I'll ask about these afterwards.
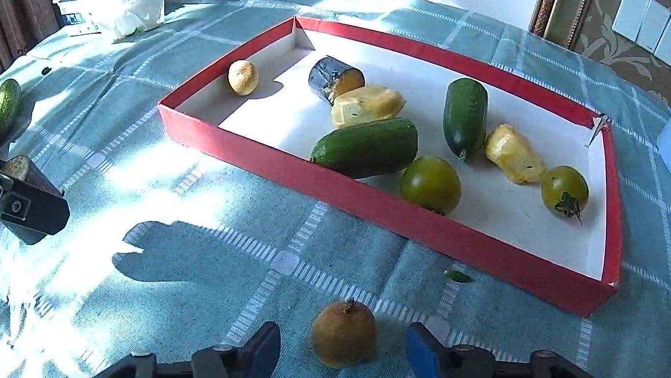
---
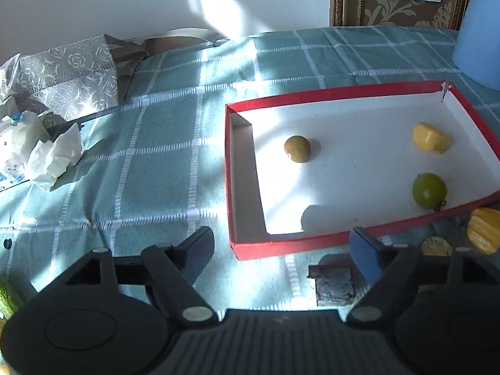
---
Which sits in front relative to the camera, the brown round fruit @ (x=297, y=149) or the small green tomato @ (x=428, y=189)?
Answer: the small green tomato
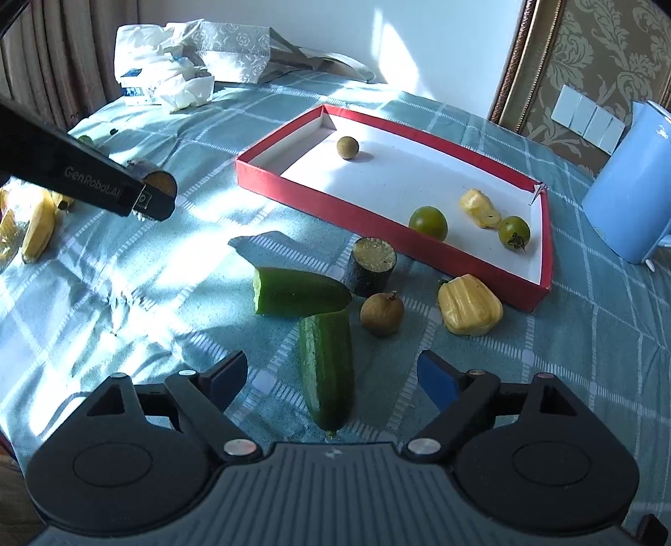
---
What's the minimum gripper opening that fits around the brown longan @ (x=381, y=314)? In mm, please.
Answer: around 32 millimeters
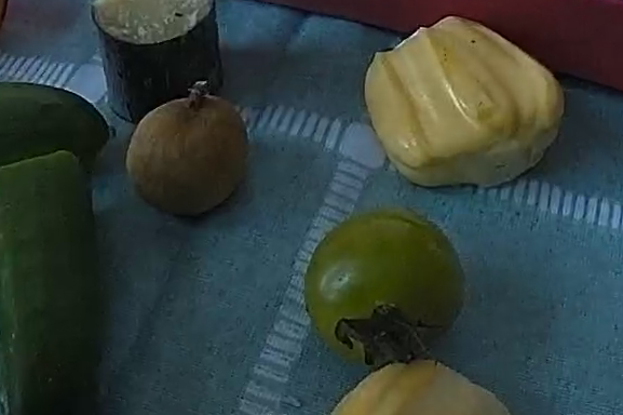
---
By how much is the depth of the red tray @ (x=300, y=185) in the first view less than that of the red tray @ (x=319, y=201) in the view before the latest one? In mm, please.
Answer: 50 millimeters
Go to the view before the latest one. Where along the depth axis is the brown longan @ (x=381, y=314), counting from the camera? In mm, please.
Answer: around 210 millimeters
